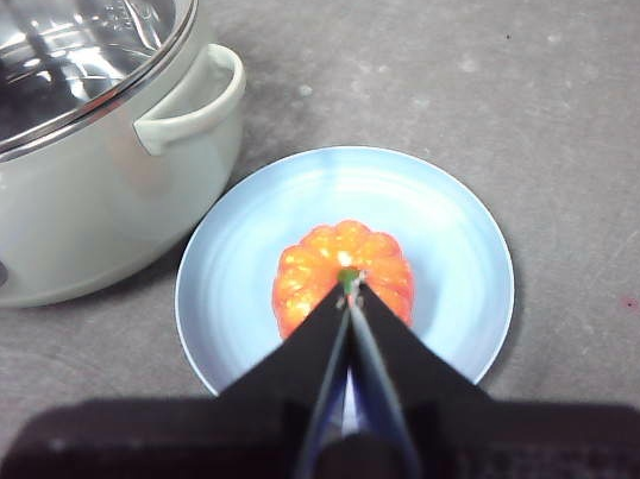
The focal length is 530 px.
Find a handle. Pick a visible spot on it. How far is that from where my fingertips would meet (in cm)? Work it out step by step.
Where the fingertips would meet: pixel (350, 295), depth: about 13.4 cm
Handle: pixel (157, 128), depth: about 27.2 cm
Ahead = object depth - fingertip depth = 27.2 - 13.4 = 13.8 cm
Right of the fingertips: about -9.8 cm
Down from the fingertips: about -5.8 cm
Total distance = sqrt(ahead^2 + right^2 + down^2) = sqrt(13.8^2 + (-9.8)^2 + (-5.8)^2) = 17.9 cm
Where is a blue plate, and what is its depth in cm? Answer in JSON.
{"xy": [390, 190], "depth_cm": 37.9}
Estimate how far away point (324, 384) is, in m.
0.09
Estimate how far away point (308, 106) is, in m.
0.45
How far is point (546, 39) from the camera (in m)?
0.49
